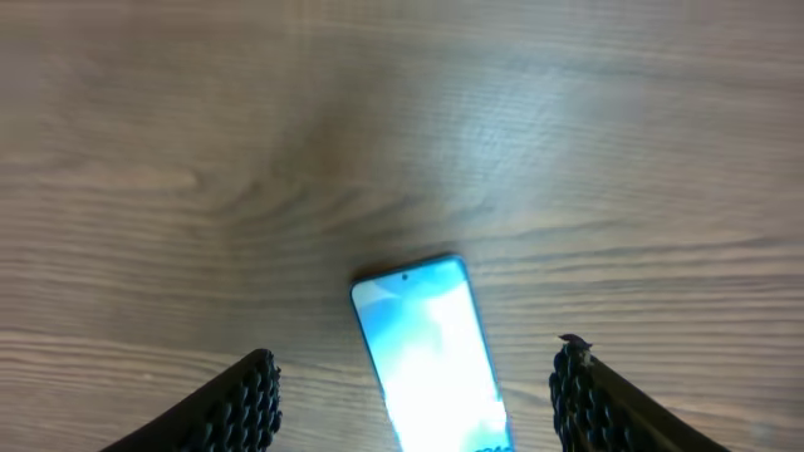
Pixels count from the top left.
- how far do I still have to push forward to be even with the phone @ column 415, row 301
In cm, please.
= 14.3
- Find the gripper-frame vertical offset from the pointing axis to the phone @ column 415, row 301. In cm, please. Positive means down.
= 8.5
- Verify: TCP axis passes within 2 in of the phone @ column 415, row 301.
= no
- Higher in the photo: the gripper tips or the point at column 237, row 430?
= the gripper tips
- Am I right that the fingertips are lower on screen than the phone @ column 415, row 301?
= yes
